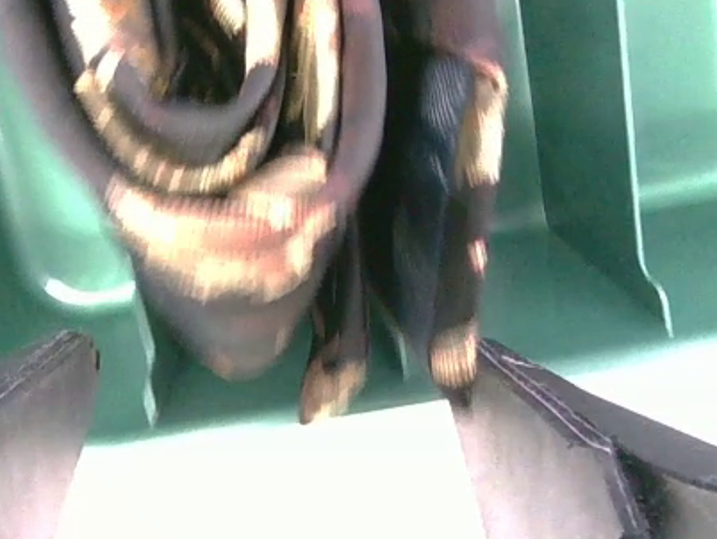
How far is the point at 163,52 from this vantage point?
100mm

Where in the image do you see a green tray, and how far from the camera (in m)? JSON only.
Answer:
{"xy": [667, 58], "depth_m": 0.226}

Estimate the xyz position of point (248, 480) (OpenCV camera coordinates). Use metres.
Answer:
(-0.040, 0.077, 0.260)

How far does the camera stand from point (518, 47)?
221mm

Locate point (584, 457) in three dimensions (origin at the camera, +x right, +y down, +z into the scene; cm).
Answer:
(2.5, 2.1, 8.2)

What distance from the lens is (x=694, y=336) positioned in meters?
0.173

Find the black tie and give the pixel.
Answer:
(239,95)

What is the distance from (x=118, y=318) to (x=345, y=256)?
0.417 ft

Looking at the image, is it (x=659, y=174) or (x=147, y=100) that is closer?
(x=147, y=100)

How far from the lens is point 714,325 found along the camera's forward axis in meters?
0.176

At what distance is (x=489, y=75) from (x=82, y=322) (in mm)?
175

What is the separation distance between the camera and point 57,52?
90 mm

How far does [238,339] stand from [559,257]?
133mm

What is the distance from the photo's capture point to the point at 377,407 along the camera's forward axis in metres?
0.164

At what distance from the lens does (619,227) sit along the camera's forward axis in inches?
7.18

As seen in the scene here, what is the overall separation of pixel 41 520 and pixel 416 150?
0.268 feet

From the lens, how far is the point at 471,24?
0.326 ft

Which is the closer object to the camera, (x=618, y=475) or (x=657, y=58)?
(x=618, y=475)

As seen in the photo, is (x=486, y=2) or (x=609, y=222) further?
(x=609, y=222)
